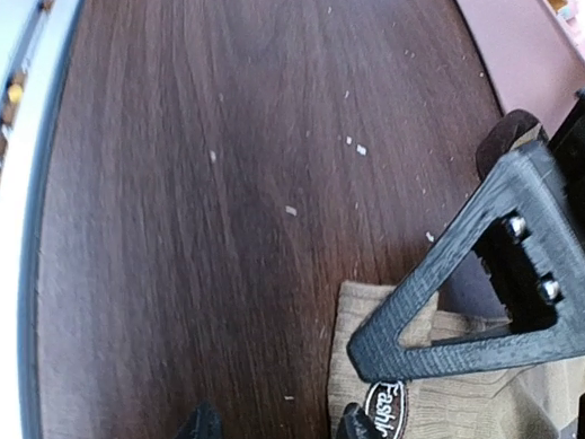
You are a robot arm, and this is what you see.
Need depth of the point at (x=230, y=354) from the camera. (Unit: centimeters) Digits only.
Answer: 10.9
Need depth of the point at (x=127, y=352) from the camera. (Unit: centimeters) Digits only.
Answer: 9.6
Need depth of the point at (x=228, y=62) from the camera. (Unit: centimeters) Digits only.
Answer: 15.2
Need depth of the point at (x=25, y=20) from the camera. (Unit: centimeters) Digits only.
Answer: 11.4
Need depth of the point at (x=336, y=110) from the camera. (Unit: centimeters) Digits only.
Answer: 17.1
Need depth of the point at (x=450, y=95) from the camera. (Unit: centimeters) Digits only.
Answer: 23.3
